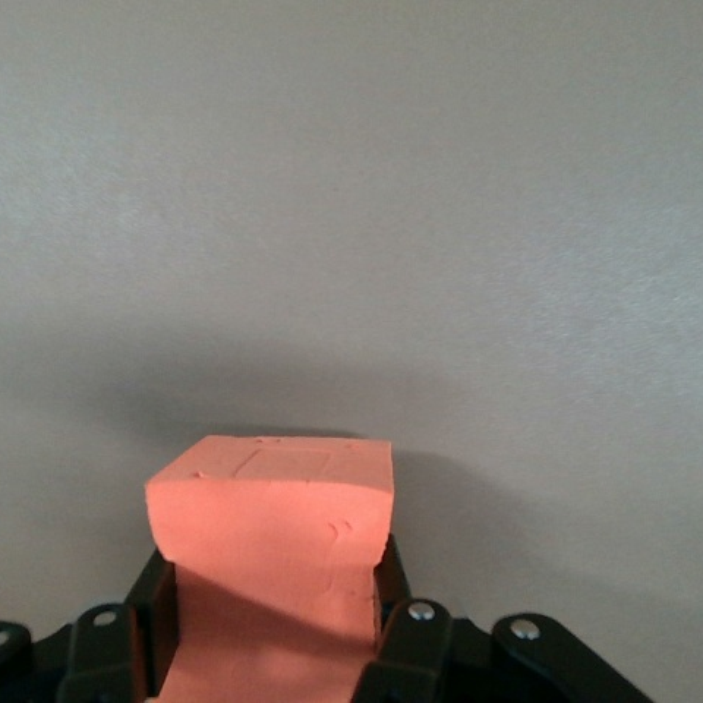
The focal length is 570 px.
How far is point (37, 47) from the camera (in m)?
0.242
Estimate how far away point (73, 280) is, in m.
0.239
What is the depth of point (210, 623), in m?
0.136
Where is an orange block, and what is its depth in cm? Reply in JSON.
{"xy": [271, 526], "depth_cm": 13.1}
